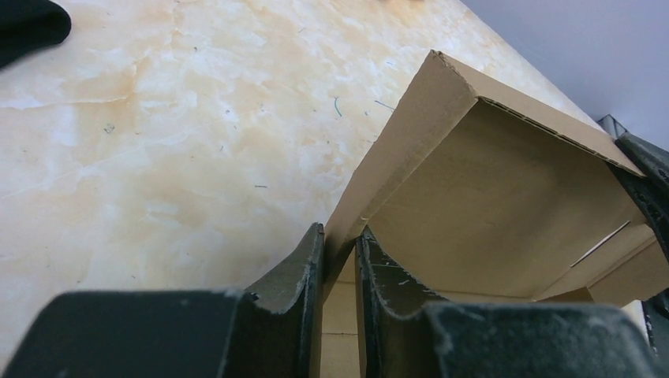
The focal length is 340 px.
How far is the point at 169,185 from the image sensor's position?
0.575 ft

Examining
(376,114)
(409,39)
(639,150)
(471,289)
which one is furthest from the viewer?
(409,39)

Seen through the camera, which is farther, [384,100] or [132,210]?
[384,100]

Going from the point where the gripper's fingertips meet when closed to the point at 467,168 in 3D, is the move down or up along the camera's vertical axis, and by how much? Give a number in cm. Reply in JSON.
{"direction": "up", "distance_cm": 2.9}

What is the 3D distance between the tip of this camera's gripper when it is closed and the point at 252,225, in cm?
6.1

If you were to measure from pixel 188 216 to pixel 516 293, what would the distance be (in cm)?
21.9

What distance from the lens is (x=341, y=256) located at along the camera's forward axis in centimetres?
12.9

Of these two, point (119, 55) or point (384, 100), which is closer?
point (119, 55)

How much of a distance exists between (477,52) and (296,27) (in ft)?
0.96

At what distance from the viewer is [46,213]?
14.4 cm

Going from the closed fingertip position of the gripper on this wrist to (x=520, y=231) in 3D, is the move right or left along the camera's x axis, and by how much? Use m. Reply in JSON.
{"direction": "right", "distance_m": 0.104}

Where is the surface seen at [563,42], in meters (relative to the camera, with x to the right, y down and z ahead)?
(0.384, -0.253, 0.579)

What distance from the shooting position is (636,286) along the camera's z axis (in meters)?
0.20

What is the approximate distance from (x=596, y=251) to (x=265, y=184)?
0.21m

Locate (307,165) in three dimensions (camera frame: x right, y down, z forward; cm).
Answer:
(-2.2, -1.5, 22.6)

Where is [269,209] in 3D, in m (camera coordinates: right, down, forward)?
(-0.041, 0.011, 0.196)

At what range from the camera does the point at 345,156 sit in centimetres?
24.7

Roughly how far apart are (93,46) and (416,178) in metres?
0.20

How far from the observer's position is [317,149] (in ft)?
0.78

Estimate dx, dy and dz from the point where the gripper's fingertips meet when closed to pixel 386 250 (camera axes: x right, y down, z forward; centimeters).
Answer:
(2.4, 1.3, 3.2)

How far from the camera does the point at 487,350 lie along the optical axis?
0.099ft

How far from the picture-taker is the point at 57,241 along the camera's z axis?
0.463 ft

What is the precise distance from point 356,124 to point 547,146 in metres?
0.14

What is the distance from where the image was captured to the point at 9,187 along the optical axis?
143 millimetres

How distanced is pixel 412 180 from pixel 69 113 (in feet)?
0.57

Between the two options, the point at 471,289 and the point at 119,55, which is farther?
the point at 471,289

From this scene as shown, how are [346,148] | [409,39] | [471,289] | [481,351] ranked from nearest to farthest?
1. [481,351]
2. [471,289]
3. [346,148]
4. [409,39]
